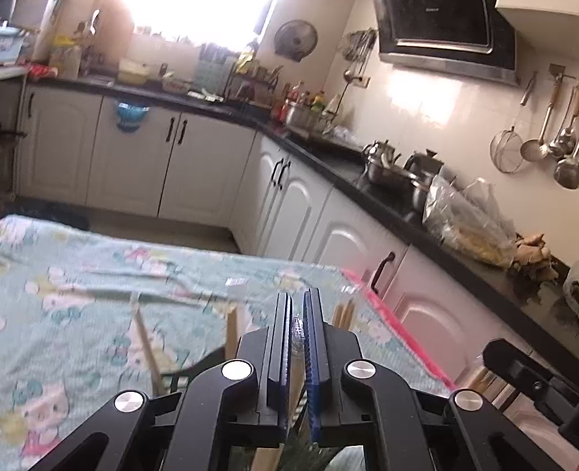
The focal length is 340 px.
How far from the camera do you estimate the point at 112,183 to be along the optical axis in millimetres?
1585

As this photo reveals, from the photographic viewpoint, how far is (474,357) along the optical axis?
1.899 ft

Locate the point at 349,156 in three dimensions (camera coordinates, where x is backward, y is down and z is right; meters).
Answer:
(-1.420, -0.333, 0.254)

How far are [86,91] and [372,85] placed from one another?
155.4 cm

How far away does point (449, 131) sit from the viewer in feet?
4.35

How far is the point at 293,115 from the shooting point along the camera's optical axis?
66.60 inches

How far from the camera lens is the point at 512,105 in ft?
3.39

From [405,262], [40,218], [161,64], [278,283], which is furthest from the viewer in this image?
[161,64]

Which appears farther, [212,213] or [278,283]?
[212,213]

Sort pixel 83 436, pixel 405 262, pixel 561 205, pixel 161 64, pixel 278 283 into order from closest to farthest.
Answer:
1. pixel 83 436
2. pixel 278 283
3. pixel 405 262
4. pixel 561 205
5. pixel 161 64

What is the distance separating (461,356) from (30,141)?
189.9cm

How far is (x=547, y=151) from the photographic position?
89.9 cm

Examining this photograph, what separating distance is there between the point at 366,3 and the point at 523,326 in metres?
2.31

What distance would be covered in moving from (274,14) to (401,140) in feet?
4.13

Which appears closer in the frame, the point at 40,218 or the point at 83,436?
the point at 83,436

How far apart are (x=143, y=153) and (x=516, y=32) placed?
1731 mm

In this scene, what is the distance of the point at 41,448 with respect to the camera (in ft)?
0.72

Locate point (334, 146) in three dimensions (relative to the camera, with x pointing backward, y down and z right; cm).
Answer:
(-140.6, -37.2, 18.9)

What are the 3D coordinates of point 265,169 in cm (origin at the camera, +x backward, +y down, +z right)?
(-159.7, -30.9, -11.1)

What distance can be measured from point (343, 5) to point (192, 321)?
2.43 m

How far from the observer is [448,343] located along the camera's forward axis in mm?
637

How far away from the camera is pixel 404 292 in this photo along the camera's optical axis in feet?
2.53

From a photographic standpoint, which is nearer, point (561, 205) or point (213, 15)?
point (561, 205)
